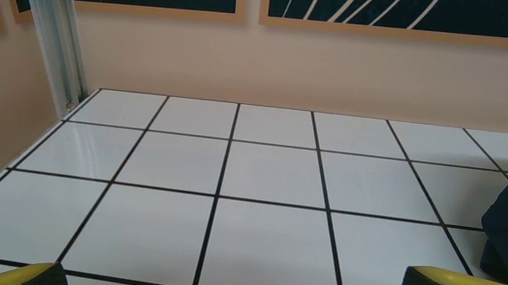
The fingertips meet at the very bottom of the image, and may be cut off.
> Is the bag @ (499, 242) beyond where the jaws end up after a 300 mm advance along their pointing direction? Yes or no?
no
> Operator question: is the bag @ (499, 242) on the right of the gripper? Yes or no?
yes
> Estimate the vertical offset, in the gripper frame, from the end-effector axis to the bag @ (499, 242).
down 84 mm
